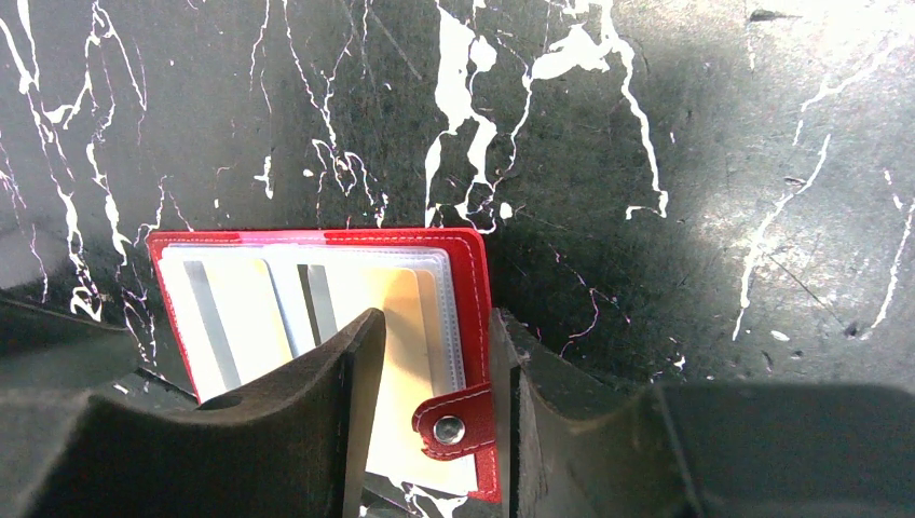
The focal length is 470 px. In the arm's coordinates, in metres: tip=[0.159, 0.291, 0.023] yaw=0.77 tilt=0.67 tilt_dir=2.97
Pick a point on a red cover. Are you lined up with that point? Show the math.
Red cover: pixel (468, 404)
Spot straight below the gripper: (436, 317)
Offset right in the picture ~ 0.015 m
Offset up in the picture ~ -0.024 m
Picture right, in the arm's axes = (cos(yaw), sin(yaw)) = (cos(0.77), sin(0.77)) = (0.718, 0.696)
Picture up, in the arm's axes = (-sin(yaw), cos(yaw)) = (-0.696, 0.718)
Move = offset right * picture right + offset up * picture up = 0.015 * (0.718, 0.696) + (-0.024) * (-0.696, 0.718) = (0.027, -0.007) m
Goal = tip + move = (0.159, 0.291) + (0.027, -0.007) = (0.186, 0.284) m
Length of the move = sqrt(0.027**2 + (-0.007)**2) = 0.028 m
Lined up (within 0.02 m)? 0.028 >= 0.02, so no
